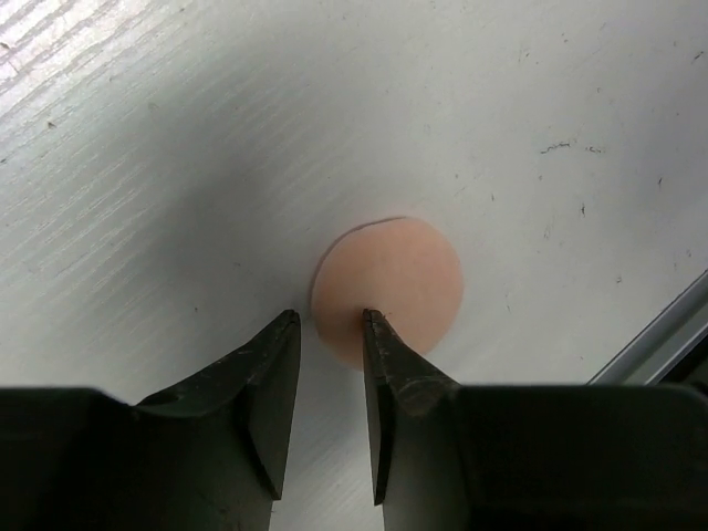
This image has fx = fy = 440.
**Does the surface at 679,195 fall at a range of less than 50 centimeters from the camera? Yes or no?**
Yes

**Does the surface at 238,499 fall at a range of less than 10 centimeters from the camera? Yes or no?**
Yes

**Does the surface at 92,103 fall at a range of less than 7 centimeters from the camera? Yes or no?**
No

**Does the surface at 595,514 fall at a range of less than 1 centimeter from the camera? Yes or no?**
No

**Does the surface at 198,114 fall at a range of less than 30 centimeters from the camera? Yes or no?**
Yes

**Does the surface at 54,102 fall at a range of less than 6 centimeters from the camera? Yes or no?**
No

